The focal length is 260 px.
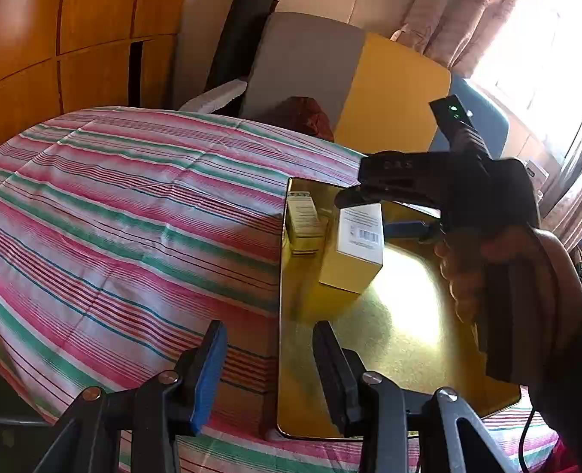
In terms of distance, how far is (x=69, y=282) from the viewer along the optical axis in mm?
187

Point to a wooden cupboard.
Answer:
[39,34]

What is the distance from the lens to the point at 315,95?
2.913 ft

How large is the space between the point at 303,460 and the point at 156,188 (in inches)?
13.55

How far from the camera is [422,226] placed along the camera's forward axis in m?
0.251

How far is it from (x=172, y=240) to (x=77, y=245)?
0.114m

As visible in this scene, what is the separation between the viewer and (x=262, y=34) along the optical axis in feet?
2.619

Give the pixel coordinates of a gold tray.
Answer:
[404, 356]

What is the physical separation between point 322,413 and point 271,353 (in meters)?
0.068

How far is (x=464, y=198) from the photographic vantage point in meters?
0.133

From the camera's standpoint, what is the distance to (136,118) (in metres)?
0.460

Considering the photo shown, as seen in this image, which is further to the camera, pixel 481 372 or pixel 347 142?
pixel 347 142

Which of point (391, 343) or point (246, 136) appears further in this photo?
point (246, 136)

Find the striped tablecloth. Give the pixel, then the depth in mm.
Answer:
(112, 215), 263 mm

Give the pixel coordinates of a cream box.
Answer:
[355, 249]

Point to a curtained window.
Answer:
[554, 43]

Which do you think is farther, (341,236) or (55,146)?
(55,146)

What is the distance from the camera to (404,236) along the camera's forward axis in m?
0.267

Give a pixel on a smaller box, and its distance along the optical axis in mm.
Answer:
(305, 225), 275 mm

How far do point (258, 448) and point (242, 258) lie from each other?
18.3cm

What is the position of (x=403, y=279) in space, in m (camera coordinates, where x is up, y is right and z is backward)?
(-0.052, 0.142, -0.308)

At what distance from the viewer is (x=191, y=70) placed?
1.088 metres

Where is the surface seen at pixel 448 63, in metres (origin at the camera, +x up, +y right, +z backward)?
(0.767, 0.701, -0.815)
